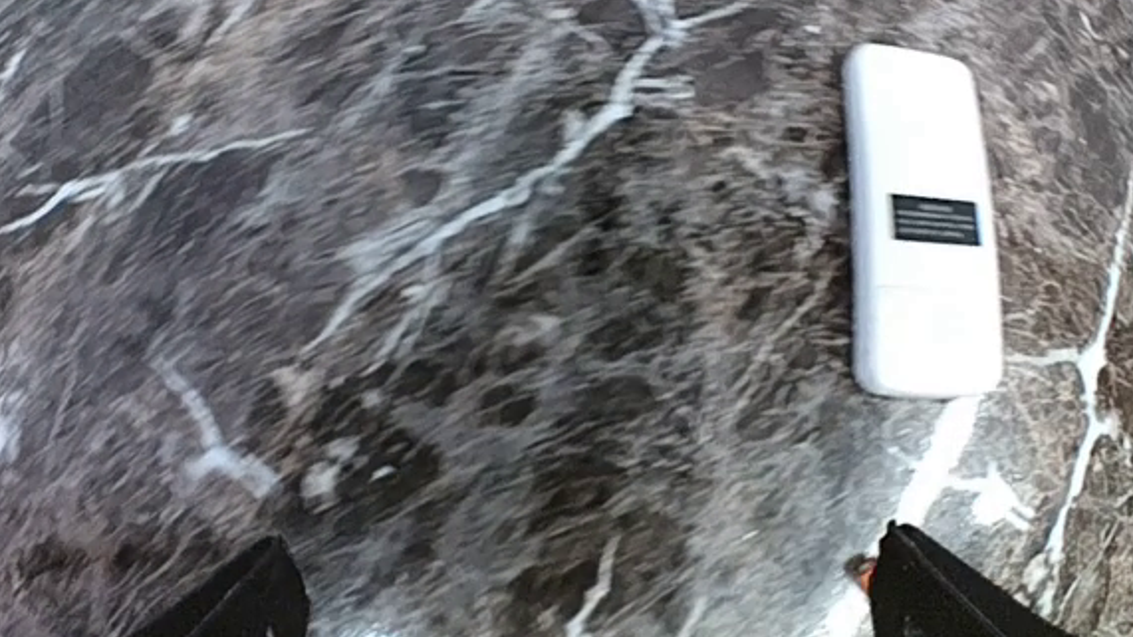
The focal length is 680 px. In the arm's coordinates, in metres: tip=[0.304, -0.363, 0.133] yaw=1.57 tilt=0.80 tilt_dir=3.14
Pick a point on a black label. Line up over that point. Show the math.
Black label: pixel (923, 221)
Where the gripper would land: (587, 528)
Gap right in the image ≈ 0.118 m
Gap up in the image ≈ 0.095 m
Image right, in the arm's axes = (cos(yaw), sin(yaw)) = (cos(1.57), sin(1.57)) = (0.001, 1.000)
Image up, in the arm's axes = (-sin(yaw), cos(yaw)) = (-1.000, 0.001)
Move = gap right × image right + gap up × image up = 0.118 × (0.001, 1.000) + 0.095 × (-1.000, 0.001) = (-0.095, 0.118) m
Target = tip + move = (0.304, -0.363) + (-0.095, 0.118) = (0.209, -0.245) m
Length of the move = √((-0.095)² + 0.118²) = 0.151 m
Lined up already (within 0.02 m)? 0.151 ≥ 0.02, so no
